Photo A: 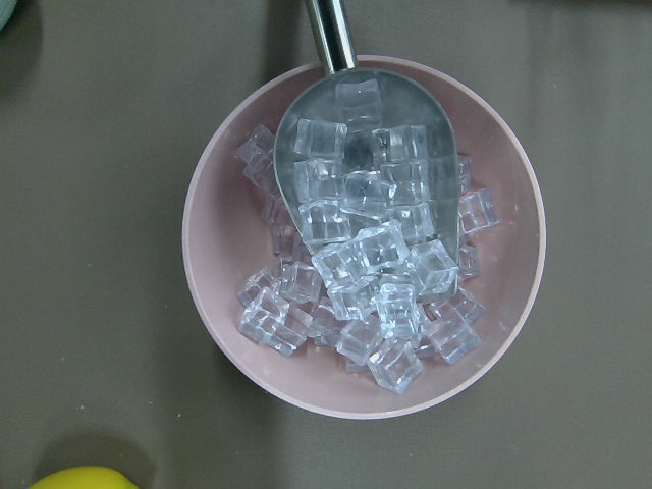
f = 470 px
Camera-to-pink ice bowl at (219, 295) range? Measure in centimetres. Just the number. 28.0
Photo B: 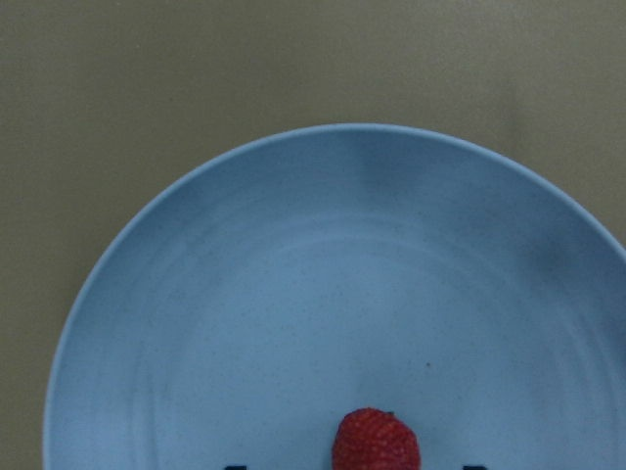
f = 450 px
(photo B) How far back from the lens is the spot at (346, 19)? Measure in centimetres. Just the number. 19.2
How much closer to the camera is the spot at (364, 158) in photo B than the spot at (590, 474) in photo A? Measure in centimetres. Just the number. 19.3
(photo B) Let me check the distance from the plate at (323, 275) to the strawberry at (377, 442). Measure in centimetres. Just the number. 6.6
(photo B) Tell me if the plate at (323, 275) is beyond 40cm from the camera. no
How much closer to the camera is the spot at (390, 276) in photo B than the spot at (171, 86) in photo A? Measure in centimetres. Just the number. 17.2
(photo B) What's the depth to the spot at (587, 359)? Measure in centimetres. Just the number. 16.4
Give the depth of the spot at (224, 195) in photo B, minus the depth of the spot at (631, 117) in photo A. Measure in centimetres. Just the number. -18.4
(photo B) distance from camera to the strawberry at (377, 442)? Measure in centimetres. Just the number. 17.0
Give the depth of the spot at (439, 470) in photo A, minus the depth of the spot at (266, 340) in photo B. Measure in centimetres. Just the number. 17.7
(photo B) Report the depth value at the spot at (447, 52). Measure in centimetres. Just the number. 18.7
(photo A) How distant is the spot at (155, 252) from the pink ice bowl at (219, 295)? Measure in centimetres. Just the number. 10.2
